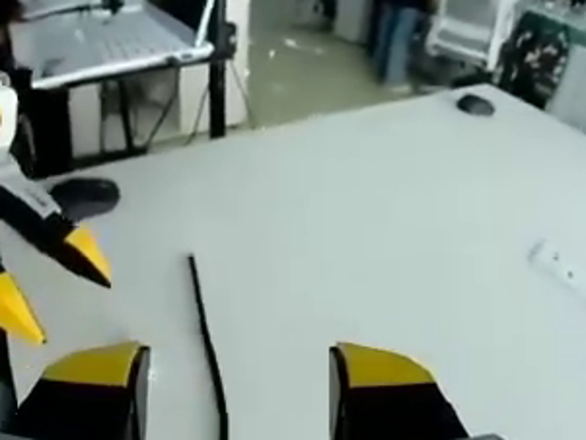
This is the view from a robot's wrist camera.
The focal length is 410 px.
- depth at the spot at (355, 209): 21.1 inches
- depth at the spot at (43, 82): 17.2 inches
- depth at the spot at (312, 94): 111.8 inches
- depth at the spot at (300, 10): 173.1 inches
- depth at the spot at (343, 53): 149.3 inches
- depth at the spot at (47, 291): 14.1 inches
